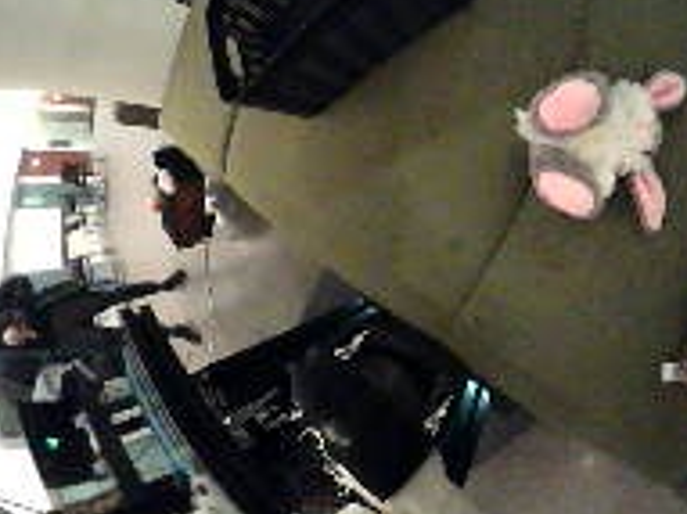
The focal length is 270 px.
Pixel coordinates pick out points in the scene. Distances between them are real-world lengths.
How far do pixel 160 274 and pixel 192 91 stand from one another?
2152 mm

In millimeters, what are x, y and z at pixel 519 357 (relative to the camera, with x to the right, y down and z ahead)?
(216, 129, 294)

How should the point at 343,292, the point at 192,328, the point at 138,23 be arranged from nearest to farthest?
the point at 343,292, the point at 138,23, the point at 192,328

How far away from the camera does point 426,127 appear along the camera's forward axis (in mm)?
306

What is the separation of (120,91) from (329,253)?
1181mm

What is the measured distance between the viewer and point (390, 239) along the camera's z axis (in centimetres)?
36.6

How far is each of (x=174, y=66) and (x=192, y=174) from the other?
1.588 ft

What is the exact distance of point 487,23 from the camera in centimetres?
23.1

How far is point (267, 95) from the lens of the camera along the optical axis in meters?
0.29

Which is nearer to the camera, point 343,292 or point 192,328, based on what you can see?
point 343,292

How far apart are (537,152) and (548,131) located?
3.4cm

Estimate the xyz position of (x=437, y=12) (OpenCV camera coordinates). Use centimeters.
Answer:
(11.7, -28.6, 23.4)

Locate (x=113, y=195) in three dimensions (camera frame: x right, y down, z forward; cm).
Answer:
(-389.9, -93.3, 359.0)

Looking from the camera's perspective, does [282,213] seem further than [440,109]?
Yes

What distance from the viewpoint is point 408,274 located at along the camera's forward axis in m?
0.36

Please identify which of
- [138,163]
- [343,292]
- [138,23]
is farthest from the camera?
[138,163]

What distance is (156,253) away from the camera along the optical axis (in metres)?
2.25

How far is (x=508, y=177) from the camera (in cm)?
26.8

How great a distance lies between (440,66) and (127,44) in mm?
1228

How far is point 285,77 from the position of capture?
10.70 inches

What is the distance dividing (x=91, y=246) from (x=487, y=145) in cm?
671.6

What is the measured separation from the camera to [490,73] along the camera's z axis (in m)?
0.25

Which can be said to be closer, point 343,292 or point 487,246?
point 487,246
